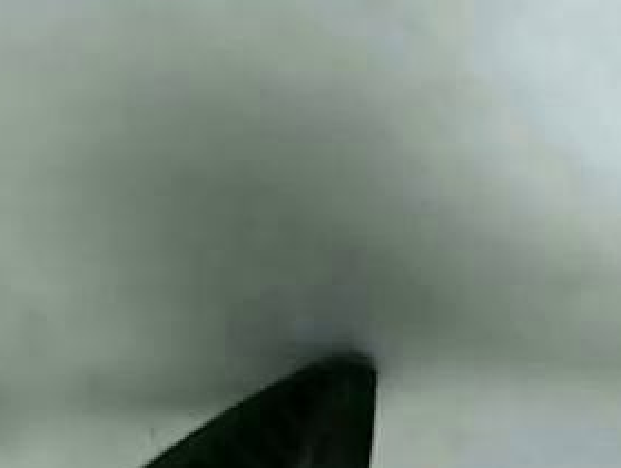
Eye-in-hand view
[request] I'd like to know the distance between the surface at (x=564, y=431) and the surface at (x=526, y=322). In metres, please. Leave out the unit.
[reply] 0.026
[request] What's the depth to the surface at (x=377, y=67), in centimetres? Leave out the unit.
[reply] 7.6
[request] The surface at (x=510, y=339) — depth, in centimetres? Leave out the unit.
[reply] 10.6
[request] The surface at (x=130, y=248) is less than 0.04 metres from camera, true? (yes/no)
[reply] No.
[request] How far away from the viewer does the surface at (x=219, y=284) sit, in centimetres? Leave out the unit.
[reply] 9.7
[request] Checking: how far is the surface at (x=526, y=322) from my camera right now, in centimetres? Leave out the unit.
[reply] 10.4
